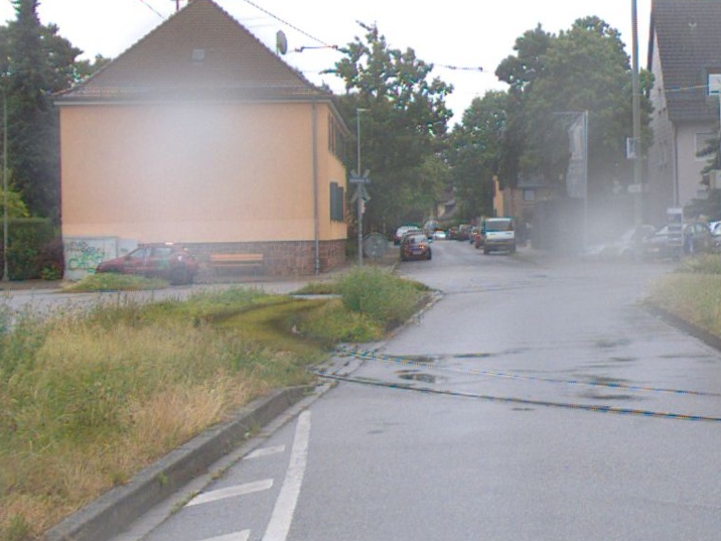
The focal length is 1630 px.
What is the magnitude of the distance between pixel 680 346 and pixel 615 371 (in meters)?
3.77

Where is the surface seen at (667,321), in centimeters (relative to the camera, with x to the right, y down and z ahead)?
(504, 81, 2649)

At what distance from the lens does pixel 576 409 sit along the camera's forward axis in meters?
13.4

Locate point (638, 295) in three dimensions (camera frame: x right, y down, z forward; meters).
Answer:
(5.58, 0.49, 32.30)

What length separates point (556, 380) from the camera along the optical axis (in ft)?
50.6

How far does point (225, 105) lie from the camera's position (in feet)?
215

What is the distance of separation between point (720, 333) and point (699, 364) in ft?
11.6

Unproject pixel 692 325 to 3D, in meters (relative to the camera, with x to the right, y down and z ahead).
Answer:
(4.94, 0.80, 23.93)

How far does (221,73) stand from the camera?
66.4 meters

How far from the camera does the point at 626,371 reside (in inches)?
660

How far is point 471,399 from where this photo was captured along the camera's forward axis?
48.3ft

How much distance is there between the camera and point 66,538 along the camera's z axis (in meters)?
7.24

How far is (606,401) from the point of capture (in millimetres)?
13799

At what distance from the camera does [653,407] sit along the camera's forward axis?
13.2m
